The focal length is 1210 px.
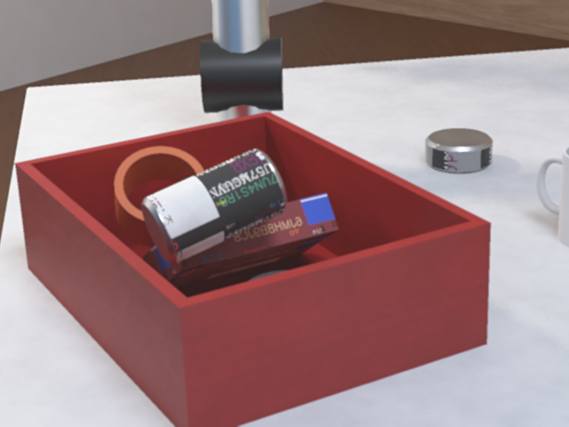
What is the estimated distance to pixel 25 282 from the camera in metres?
1.26

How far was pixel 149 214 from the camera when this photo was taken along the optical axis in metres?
1.10

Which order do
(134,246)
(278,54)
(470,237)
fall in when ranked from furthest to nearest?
(278,54)
(134,246)
(470,237)

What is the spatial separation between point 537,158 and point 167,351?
29.31 inches

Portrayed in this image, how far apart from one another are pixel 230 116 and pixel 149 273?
1.782 feet

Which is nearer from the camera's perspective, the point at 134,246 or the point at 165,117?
the point at 134,246

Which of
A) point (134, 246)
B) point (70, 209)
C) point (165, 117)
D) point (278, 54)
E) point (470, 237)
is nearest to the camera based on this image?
point (470, 237)

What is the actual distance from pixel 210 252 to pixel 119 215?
0.399 feet

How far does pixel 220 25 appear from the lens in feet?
4.84

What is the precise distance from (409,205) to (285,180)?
0.24 m

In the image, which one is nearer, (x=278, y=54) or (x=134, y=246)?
(x=134, y=246)

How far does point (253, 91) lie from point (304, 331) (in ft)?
1.78

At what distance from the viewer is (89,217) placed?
1.10m

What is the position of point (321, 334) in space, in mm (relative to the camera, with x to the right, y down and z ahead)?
(31, 100, 1004)

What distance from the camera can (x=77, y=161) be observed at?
50.07 inches

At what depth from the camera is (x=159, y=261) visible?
118.7 centimetres

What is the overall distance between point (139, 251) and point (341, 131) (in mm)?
467

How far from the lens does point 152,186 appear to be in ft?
4.35

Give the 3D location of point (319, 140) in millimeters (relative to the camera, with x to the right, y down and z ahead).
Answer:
(37, -78, 1284)

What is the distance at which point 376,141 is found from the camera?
1.64 metres

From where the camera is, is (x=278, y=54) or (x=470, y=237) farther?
(x=278, y=54)

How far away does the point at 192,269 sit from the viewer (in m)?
1.15

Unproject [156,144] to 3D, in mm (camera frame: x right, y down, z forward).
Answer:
(-138, -75, 1312)
